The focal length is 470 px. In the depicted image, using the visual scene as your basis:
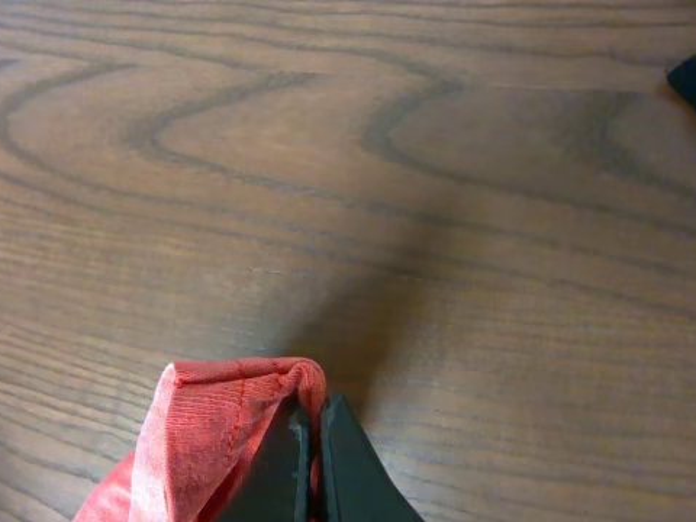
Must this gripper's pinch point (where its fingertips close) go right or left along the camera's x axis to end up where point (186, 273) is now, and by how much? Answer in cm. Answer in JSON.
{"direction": "left", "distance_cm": 7.9}

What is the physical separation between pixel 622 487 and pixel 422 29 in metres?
0.226

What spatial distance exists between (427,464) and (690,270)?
0.459ft

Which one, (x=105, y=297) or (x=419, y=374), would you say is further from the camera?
(x=105, y=297)

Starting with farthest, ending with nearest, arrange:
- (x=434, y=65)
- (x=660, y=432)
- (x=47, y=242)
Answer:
1. (x=47, y=242)
2. (x=434, y=65)
3. (x=660, y=432)

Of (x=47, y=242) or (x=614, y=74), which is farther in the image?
(x=47, y=242)

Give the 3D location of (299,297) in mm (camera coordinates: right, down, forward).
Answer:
(-25, 18, 235)

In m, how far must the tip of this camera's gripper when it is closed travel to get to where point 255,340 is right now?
0.148

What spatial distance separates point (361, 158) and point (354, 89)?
1.46 inches

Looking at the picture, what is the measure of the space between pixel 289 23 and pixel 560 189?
162 millimetres

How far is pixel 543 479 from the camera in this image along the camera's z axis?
0.209 metres

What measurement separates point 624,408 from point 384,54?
19.6cm

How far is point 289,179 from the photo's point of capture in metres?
0.242

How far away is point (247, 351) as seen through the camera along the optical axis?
0.237m

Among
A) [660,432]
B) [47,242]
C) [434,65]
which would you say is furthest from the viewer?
[47,242]

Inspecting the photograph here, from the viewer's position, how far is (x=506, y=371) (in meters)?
0.216

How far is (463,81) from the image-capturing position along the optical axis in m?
0.231

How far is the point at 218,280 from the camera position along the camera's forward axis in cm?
24.3

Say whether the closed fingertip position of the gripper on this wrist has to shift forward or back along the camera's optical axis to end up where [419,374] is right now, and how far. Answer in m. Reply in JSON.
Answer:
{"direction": "forward", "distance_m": 0.127}

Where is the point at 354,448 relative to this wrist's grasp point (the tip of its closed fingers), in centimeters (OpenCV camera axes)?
(0.9, -0.7, -2.5)

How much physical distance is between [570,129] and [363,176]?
0.096 m

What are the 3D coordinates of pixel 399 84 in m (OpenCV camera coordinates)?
(0.025, -0.088, 0.237)

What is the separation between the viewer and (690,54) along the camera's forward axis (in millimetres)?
215

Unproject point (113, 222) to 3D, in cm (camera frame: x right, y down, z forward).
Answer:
(-13.4, -2.2, 25.8)

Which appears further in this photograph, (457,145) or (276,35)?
(276,35)

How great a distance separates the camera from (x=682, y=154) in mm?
212

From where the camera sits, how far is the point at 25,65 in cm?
27.9
